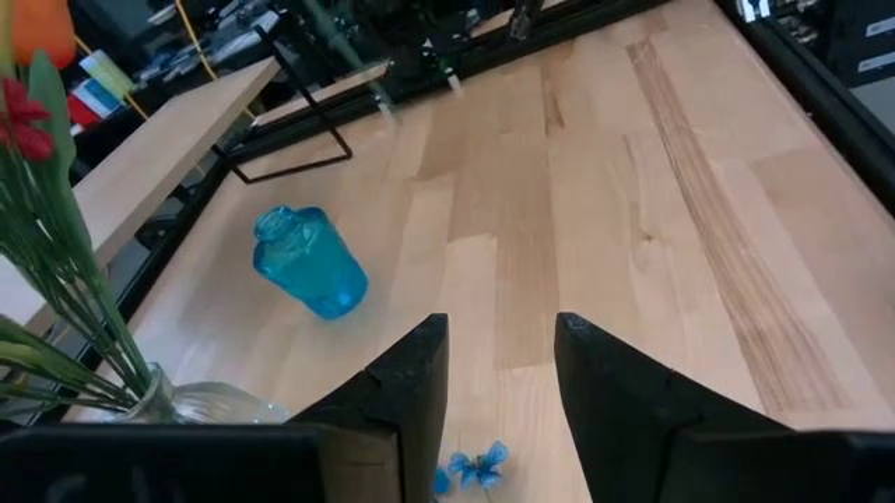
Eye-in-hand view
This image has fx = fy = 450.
(1) How far should the jaws open to grab the blue vase at (305,260) (cm)? Number only.
Solution: 6.1
(2) If I'm looking through this camera, how far away is the blue vase at (305,260) (cm)? Number only.
Solution: 34.8
(3) The blue vase at (305,260) — real length (cm)? Number only.
Solution: 10.4
